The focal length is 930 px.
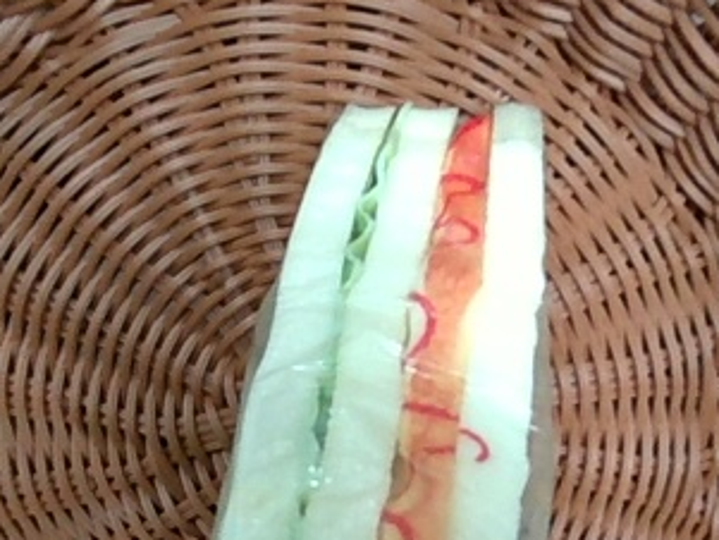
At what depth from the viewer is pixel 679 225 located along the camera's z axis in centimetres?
23.0

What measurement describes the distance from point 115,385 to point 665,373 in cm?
14.1

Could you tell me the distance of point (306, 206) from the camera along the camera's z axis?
18.7cm

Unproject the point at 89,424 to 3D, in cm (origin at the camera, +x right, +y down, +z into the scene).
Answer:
(-7.0, 4.1, 24.3)

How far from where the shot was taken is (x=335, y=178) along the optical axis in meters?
0.190

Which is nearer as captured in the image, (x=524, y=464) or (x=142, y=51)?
(x=524, y=464)

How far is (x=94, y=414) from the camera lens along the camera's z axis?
0.243m

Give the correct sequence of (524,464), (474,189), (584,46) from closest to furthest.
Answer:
1. (524,464)
2. (474,189)
3. (584,46)

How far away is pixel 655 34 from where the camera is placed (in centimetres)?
21.1

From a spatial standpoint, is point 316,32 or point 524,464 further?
point 316,32

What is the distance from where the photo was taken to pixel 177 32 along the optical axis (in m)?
0.236

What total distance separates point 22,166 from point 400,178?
0.352ft

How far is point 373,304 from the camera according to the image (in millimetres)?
167

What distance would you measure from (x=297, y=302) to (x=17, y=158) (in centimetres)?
10.5

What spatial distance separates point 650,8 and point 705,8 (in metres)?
0.013

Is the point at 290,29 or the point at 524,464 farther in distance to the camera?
the point at 290,29

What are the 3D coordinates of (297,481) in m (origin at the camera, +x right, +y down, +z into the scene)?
(-0.010, 0.034, 0.146)

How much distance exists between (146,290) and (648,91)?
0.134m

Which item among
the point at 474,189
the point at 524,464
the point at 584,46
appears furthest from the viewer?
the point at 584,46

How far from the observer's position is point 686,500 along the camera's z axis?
0.234m

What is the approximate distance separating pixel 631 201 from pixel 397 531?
0.123 metres

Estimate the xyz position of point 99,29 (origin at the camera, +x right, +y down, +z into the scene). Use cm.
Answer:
(-6.3, -5.8, 23.7)

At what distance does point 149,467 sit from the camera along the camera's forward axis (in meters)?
0.244
